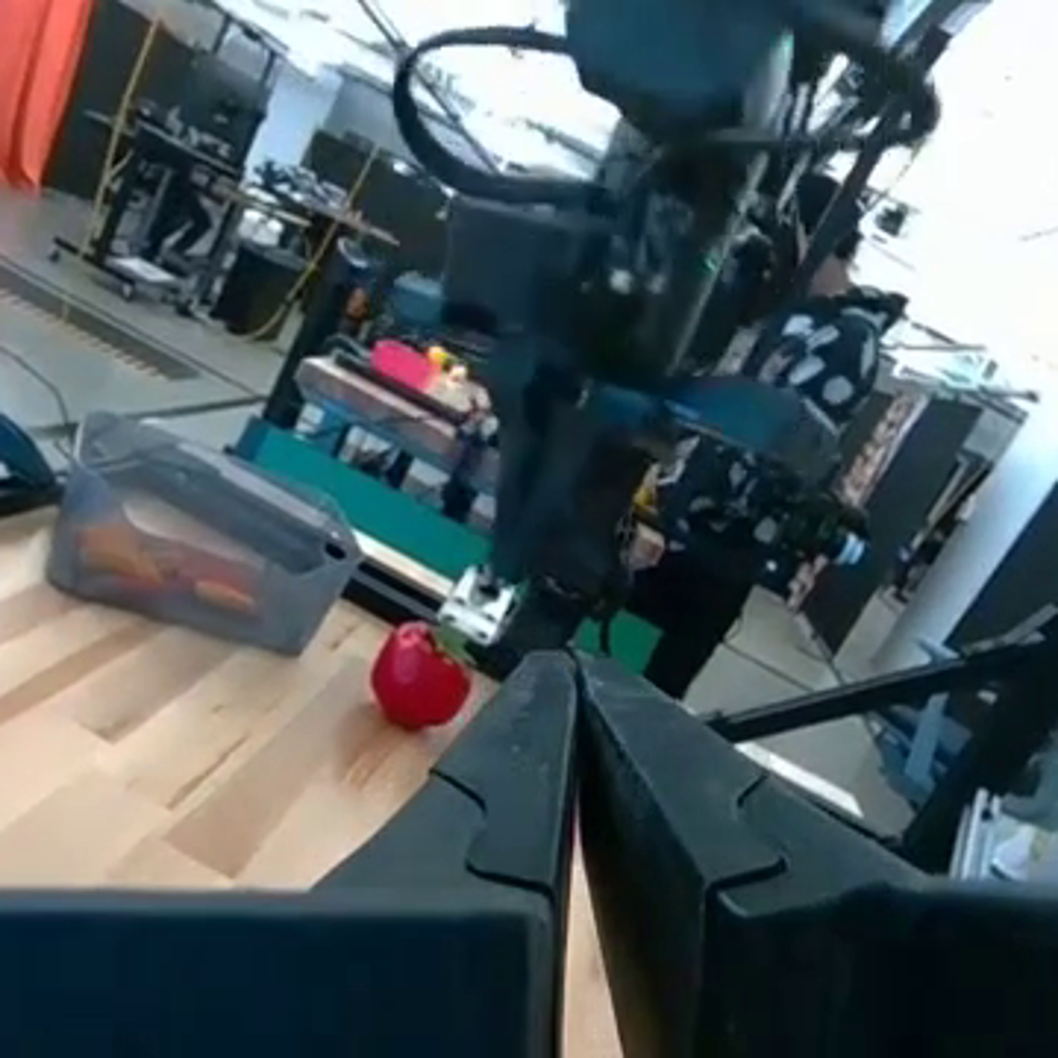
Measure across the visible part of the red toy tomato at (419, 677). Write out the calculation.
Actual size ≈ 6.4 cm
Opposite edges: (384, 713), (452, 644)
Size in pixels = √((452 − 384)² + (713 − 644)²) = 97 px
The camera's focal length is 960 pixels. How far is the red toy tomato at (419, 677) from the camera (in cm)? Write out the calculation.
Depth = focal length × actual size ÷ size in pixels = 960 × 6.4 ÷ 97 = 63.3 cm
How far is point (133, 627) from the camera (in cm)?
58.9
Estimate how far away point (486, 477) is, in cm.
183.6
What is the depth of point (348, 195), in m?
5.07
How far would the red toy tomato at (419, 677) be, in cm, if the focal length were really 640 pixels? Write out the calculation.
Depth = focal length × actual size ÷ size in pixels = 640 × 6.4 ÷ 97 = 42.2 cm
